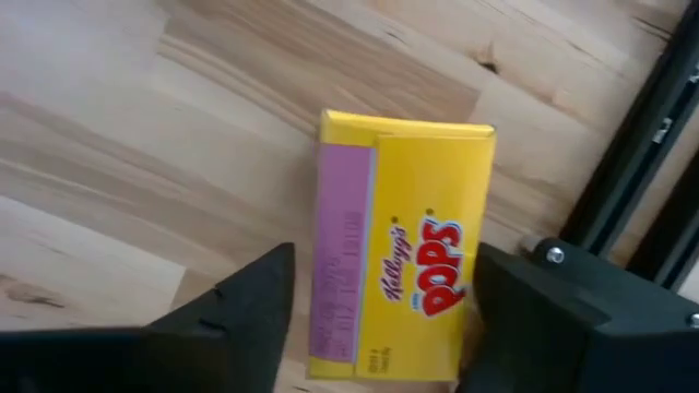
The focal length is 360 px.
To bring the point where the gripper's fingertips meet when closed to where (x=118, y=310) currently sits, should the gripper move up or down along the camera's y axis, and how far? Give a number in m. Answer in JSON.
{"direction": "down", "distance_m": 0.049}

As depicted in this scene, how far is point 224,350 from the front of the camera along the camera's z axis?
60mm

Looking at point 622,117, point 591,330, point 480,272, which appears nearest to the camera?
point 591,330

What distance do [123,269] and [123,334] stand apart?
7.90 inches

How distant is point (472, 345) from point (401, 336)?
157mm

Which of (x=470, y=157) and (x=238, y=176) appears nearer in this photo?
(x=470, y=157)

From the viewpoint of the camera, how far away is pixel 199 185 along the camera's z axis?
0.651 ft

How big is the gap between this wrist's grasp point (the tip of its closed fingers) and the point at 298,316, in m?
0.129

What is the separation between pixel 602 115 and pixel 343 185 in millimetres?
200

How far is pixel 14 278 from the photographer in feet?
0.657

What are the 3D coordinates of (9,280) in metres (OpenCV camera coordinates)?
(-0.198, 0.047, 0.200)

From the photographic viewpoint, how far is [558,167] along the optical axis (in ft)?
0.691

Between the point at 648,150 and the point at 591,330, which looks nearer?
the point at 591,330

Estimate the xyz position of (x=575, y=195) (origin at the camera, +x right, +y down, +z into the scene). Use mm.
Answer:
(134, -1, 214)

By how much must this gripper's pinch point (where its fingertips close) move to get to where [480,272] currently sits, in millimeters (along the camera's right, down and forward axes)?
(25, 3, -7)

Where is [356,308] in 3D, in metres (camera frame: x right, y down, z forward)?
(0.000, 0.028, 0.088)

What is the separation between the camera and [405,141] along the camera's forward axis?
0.081 m

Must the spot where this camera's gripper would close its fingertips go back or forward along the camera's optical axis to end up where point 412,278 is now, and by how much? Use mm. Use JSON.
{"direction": "back", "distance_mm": 23}

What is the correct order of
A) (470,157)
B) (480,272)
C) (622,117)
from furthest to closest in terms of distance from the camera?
(622,117) → (480,272) → (470,157)

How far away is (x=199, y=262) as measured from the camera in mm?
206

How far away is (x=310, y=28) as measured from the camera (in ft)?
0.618

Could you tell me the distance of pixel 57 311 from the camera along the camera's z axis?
205mm

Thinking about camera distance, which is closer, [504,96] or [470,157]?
[470,157]

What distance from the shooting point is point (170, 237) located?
20.3cm

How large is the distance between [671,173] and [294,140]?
0.752 ft

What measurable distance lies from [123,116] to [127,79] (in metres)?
0.020

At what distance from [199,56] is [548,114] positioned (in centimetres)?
19.9
